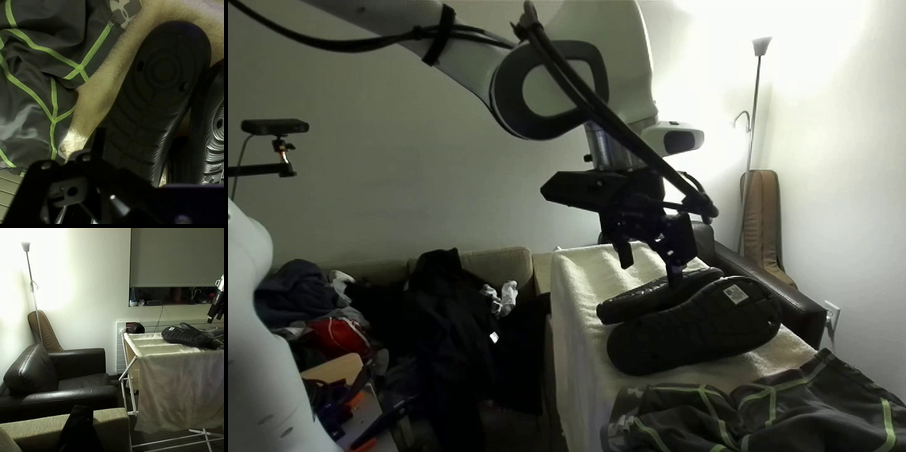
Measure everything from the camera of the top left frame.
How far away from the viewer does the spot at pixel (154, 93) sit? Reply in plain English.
24.5 cm, roughly.
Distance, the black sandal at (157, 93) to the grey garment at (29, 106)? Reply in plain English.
Estimated: 17.5 cm.
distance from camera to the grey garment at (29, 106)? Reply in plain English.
About 31.6 cm from the camera.
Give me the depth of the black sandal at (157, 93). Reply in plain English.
That's 24.4 cm.
